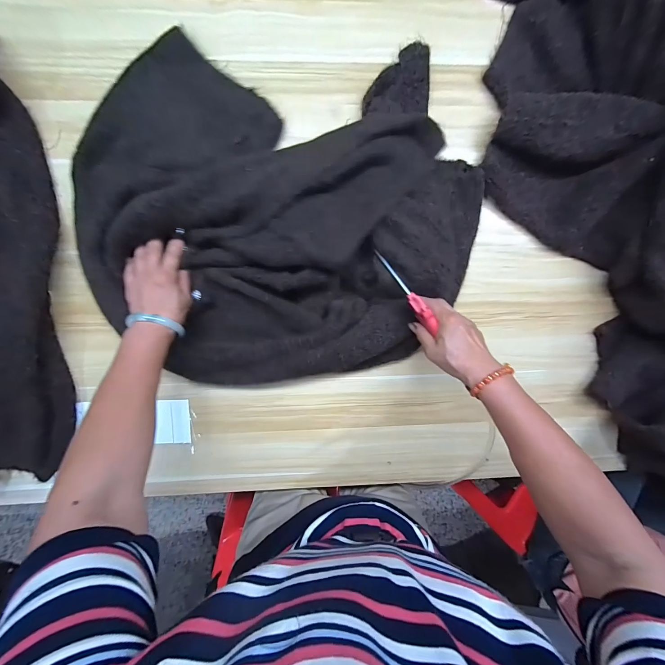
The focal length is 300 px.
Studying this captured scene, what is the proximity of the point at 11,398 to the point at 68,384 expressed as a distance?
2.46 inches

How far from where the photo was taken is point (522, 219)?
1.542ft

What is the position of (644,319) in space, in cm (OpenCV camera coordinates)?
(48.0, -2.0, 45.5)

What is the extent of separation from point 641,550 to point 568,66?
1.964 ft

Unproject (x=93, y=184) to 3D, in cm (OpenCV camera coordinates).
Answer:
(-32.7, -20.3, 40.5)

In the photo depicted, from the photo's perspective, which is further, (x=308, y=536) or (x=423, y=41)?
(x=423, y=41)

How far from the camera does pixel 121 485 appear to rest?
286 mm

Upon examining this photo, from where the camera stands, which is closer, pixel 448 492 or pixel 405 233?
pixel 405 233

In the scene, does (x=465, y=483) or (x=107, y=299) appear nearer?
(x=107, y=299)

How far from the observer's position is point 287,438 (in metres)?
0.51

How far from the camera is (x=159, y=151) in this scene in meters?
0.41

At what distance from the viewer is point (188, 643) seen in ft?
0.60

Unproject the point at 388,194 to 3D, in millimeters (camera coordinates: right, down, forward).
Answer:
(78, -191, 408)

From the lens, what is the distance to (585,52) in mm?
419

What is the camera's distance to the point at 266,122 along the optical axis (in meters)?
0.43

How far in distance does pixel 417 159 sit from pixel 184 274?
0.37 m

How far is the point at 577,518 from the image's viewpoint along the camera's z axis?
11.03 inches

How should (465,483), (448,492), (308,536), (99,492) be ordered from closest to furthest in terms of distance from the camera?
(99,492), (308,536), (465,483), (448,492)

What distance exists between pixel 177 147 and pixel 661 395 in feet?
2.65

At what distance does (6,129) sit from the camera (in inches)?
15.95

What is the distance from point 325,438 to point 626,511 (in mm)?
373

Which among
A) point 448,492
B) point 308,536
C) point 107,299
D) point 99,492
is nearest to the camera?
point 99,492

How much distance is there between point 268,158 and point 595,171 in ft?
1.56
